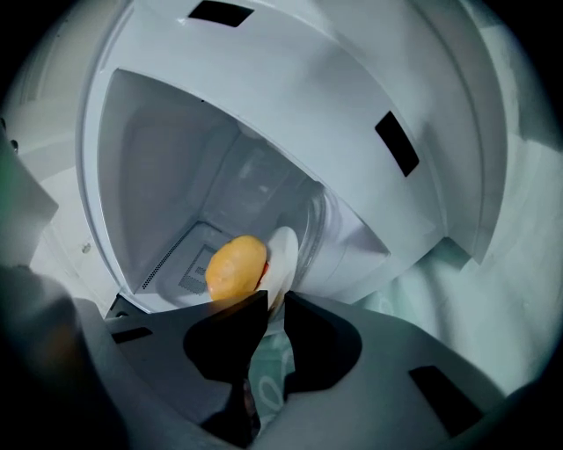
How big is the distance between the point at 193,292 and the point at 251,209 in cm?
24.7

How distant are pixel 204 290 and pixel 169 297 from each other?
3.06 inches

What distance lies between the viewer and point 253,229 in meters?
0.377

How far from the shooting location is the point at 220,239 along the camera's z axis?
0.364 m

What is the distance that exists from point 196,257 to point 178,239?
62 millimetres

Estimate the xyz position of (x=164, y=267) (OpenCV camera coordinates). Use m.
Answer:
(-0.229, 0.088, 0.210)

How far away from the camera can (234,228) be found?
388 millimetres

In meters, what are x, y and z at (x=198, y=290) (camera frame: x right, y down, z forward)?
(-0.174, 0.144, 0.242)

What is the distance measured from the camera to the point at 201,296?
23.7cm

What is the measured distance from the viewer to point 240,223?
38.4 cm

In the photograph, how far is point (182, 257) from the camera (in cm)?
25.9

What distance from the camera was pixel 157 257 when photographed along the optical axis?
200 mm

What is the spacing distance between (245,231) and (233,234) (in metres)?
0.039

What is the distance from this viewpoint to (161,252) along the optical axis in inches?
8.37

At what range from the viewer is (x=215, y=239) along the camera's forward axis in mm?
356

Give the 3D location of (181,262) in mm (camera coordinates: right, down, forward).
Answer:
(-217, 86, 251)
